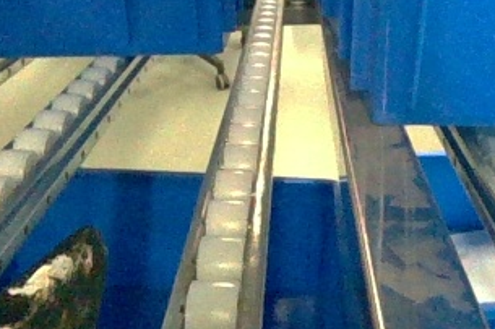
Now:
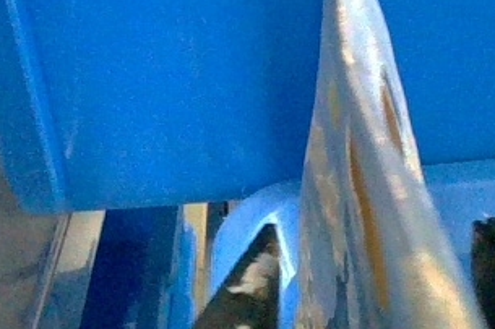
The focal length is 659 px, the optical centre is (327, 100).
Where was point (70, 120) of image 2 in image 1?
[434, 52]
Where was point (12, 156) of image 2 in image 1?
[393, 74]
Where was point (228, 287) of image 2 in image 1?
on the gripper
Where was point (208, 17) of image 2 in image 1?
out of view
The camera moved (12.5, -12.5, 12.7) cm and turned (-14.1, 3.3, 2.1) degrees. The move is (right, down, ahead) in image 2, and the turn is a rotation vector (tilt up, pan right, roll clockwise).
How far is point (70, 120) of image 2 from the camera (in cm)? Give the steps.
Same point in image 1: (434, 52)
Lens distortion: small
With the camera's turn undone = (434, 52) rotated by (14.1, -3.3, -2.1) degrees = (395, -120)
Parallax in x = 395 - 70 = 325 px
Pixels from centre = 395 - 327 = 68 px
Depth = (focal length * move right - pixels from centre * move ahead) / parallax = (659 * 12.5 - 68 * 12.7) / 325 = (8237.5 - 863.6) / 325 = 7373.9 / 325 = 22.7 cm
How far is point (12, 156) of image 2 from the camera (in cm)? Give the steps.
Same point in image 1: (393, 74)
Lens distortion: small
With the camera's turn undone = (393, 74) rotated by (14.1, -3.3, -2.1) degrees = (353, -95)
Parallax in x = 353 - 12 = 341 px
Pixels from centre = 353 - 327 = 26 px
Depth = (focal length * move right - pixels from centre * move ahead) / parallax = (659 * 12.5 - 26 * 12.7) / 341 = (8237.5 - 330.2) / 341 = 7907.3 / 341 = 23.2 cm
